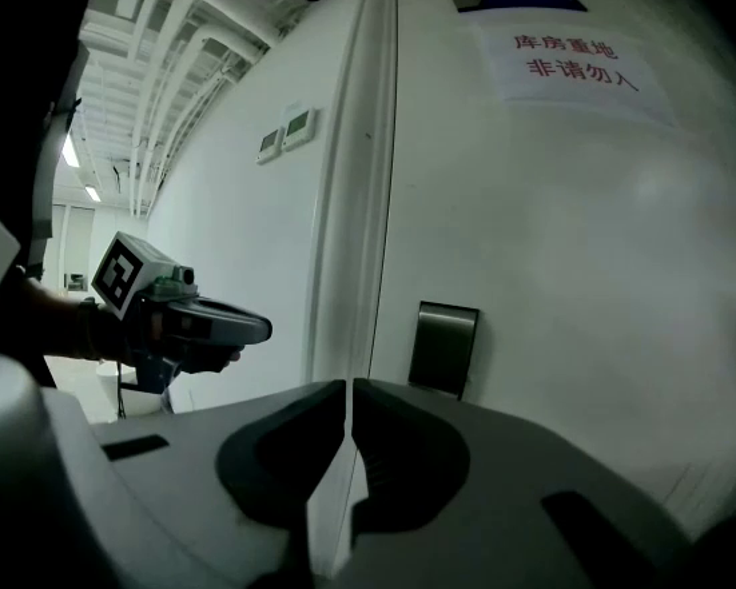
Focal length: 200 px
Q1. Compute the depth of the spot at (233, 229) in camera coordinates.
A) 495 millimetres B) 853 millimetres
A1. A

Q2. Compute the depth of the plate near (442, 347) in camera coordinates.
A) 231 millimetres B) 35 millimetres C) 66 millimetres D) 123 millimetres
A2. A

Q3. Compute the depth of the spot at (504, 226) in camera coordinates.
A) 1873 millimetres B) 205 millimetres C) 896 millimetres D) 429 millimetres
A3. B

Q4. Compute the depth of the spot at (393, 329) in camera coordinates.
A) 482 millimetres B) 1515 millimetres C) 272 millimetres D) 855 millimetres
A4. C

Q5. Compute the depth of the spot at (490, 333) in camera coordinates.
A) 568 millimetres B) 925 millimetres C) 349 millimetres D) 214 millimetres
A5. D

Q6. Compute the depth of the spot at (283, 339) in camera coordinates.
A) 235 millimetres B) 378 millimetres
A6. B

